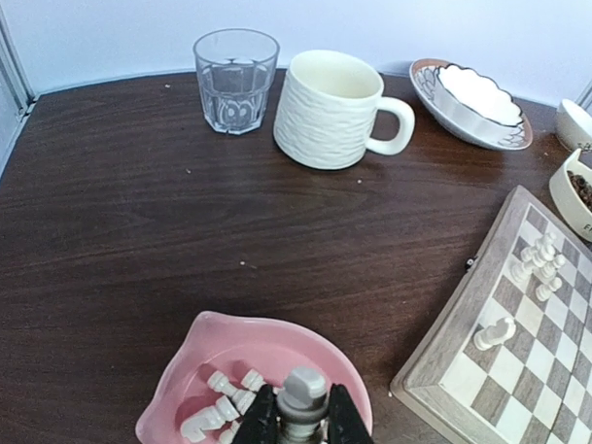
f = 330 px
Is the gap between the camera and the surface at column 130, row 179 smaller than 60 cm?
Answer: Yes.
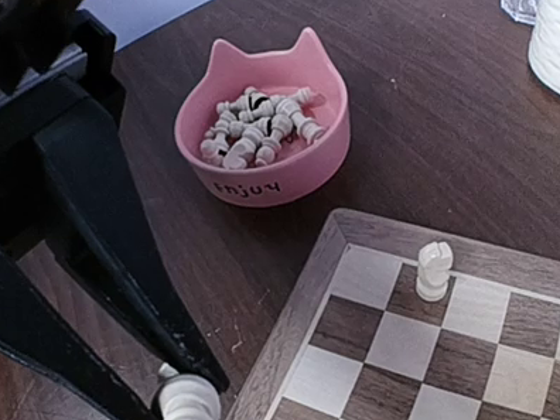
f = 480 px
Is the gap between the camera and the surface at column 335, row 34 smaller than 80 cm?
Answer: Yes.
